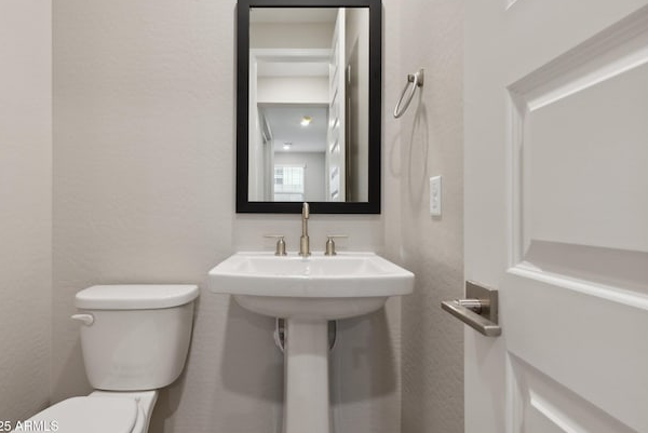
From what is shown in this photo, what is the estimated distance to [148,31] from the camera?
1476 mm

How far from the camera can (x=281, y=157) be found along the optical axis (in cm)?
151

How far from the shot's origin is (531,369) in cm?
44

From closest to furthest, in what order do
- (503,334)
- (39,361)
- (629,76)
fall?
(629,76), (503,334), (39,361)

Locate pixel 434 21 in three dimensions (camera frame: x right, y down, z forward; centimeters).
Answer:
(33, -59, 109)

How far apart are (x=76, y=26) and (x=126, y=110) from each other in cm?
39

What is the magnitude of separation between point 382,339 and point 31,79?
169cm

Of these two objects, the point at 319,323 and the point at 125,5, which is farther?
the point at 125,5

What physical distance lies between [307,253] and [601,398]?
1145 millimetres

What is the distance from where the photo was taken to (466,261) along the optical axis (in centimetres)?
62

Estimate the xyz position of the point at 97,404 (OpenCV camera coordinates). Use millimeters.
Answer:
(-654, 544, 1060)

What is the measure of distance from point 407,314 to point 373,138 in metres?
0.71

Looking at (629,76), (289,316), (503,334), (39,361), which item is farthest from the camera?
(39,361)

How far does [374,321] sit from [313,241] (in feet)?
1.35

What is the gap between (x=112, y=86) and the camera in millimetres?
1479

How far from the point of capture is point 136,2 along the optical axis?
1474 mm

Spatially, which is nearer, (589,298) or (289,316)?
(589,298)

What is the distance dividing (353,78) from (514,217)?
46.5 inches

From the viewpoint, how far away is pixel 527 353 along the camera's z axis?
44cm

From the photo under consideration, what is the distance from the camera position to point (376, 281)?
0.97 meters

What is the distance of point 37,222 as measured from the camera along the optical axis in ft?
4.62

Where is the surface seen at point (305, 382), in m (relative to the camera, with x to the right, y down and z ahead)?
(-0.06, 0.51, 1.13)

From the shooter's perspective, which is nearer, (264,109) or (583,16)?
(583,16)
